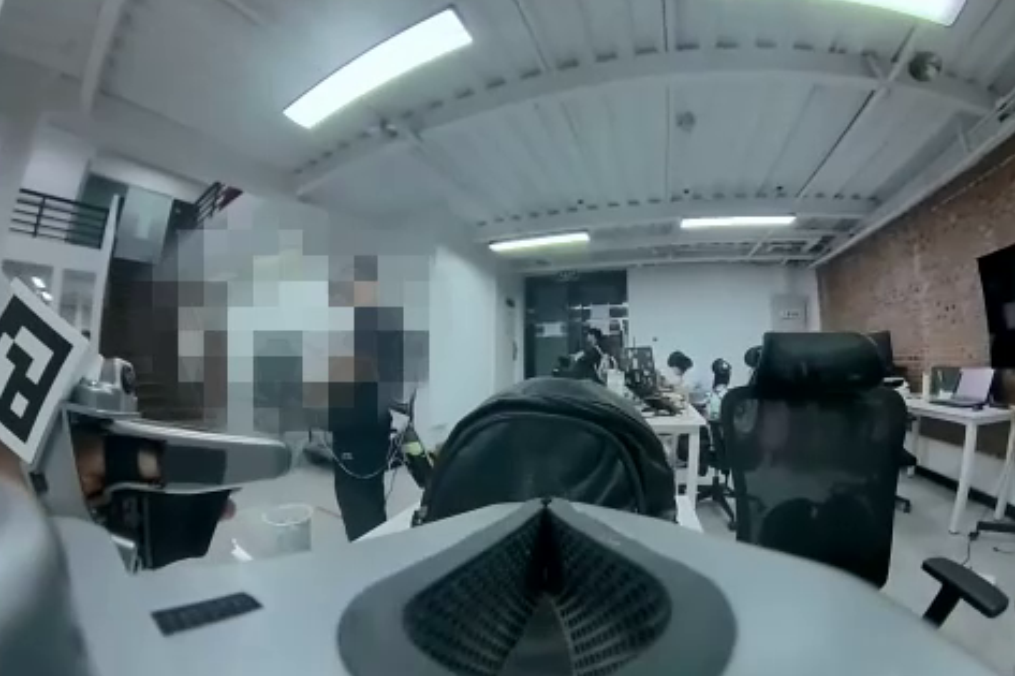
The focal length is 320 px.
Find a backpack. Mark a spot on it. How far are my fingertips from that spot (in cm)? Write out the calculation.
Where the fingertips would meet: at (527, 497), depth ~ 10.7 cm
Backpack: at (541, 443), depth ~ 34.4 cm
Ahead = object depth - fingertip depth = 34.4 - 10.7 = 23.7 cm
Right of the fingertips ~ 0.1 cm
Down from the fingertips ~ 5.3 cm
Straight-line distance = sqrt(ahead**2 + right**2 + down**2) = sqrt(23.7**2 + 0.1**2 + 5.3**2) = 24.3 cm
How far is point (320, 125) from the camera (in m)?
1.949
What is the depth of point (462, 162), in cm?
272.8
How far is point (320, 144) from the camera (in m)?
2.179
